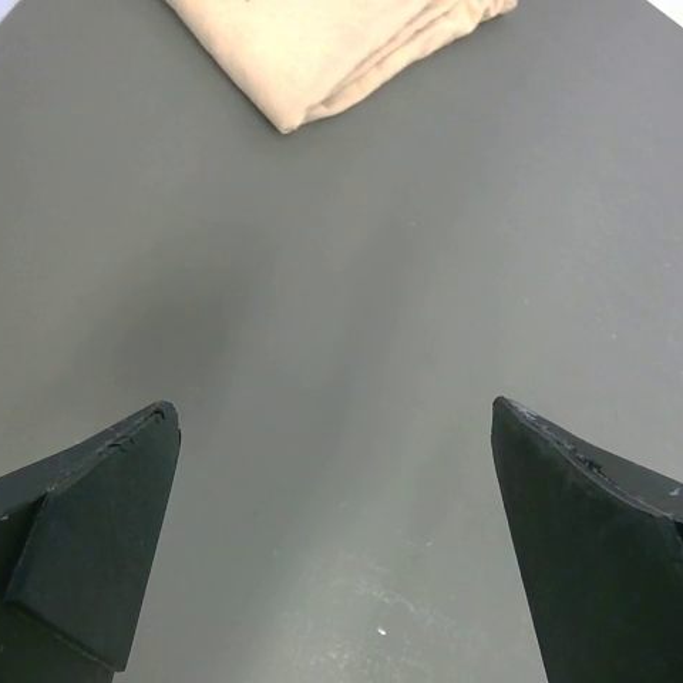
Where does the cloth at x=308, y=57 sit, left or right, with respect to the gripper?

That's left.

Give the along-axis distance from the fingertip plane to the cloth. I need it in centimeters.

It's 22.3cm.

